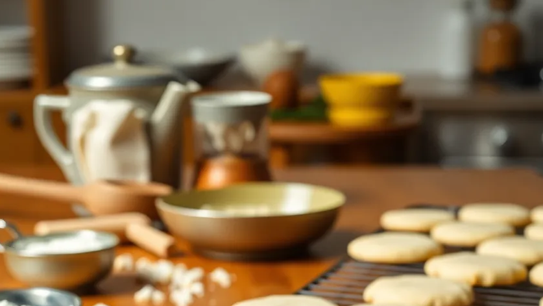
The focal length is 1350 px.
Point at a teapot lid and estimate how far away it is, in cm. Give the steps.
Pixel: (120, 73)
Endpoints: (67, 77), (172, 71)
Span in pixels = sqrt((172 - 67)^2 + (77 - 71)^2) = 105 px
True span ≈ 11.9 cm
Depth = focal length * true span / span in pixels = 1350 * 11.9 / 105 = 153.0 cm
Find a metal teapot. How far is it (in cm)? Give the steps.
Pixel: (146, 101)
Endpoints: (34, 112), (184, 112)
Span in pixels = 184 - 34 = 150 px
True span ≈ 17.1 cm
Depth = focal length * true span / span in pixels = 1350 * 17.1 / 150 = 153.9 cm
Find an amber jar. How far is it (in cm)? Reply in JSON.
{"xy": [500, 34], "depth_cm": 276.2}
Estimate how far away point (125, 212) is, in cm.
151.2
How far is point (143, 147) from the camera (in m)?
1.523
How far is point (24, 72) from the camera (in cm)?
266.5
